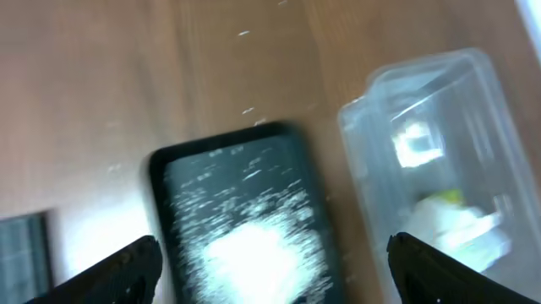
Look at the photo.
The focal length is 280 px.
How far do you reckon point (88, 51) is from the rice at (263, 252)? (in cm) Answer: 34.9
What distance is there between point (291, 52) and point (436, 257)? (in cm) Answer: 35.7
What is the distance between the camera and the tub at (439, 110)? (in cm) Answer: 36.3
Tell me how far into the scene point (88, 51) sits, measured from the camera. (in cm) Answer: 36.0
Camera distance of point (291, 52)? (in cm) Answer: 38.6
distance from camera to the rice at (263, 252)? (in cm) Answer: 33.8
What's the camera's distance to point (209, 184)? (in cm) Answer: 34.6
